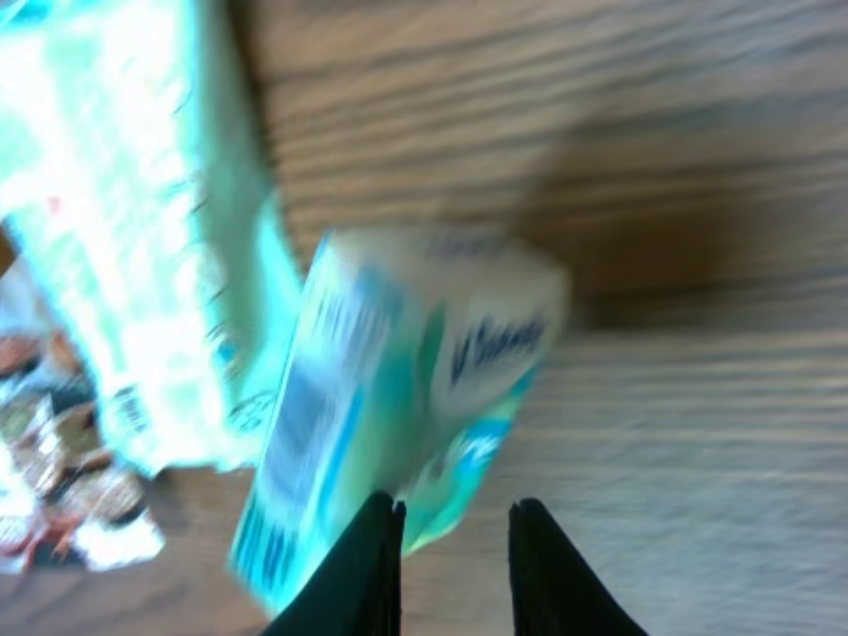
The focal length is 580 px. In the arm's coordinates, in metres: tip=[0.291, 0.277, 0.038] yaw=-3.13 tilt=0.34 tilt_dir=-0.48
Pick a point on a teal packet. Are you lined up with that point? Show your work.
Teal packet: pixel (94, 96)
Where the gripper would land: (530, 412)
Error right in the picture: about -0.087 m
Error up in the picture: about 0.071 m
Picture right, in the arm's axes = (cos(yaw), sin(yaw)) = (cos(-3.13), sin(-3.13)) = (-1.000, -0.012)
Picture up, in the arm's axes = (-sin(yaw), cos(yaw)) = (0.012, -1.000)
Move = error right * picture right + error up * picture up = -0.087 * (-1.000, -0.012) + 0.071 * (0.012, -1.000) = (0.088, -0.070) m
Target = tip + move = (0.291, 0.277) + (0.088, -0.070) = (0.379, 0.207) m
Distance to move = sqrt(0.088^2 + (-0.070)^2) = 0.112 m
Lined up (within 0.02 m)? 0.112 >= 0.02, so no
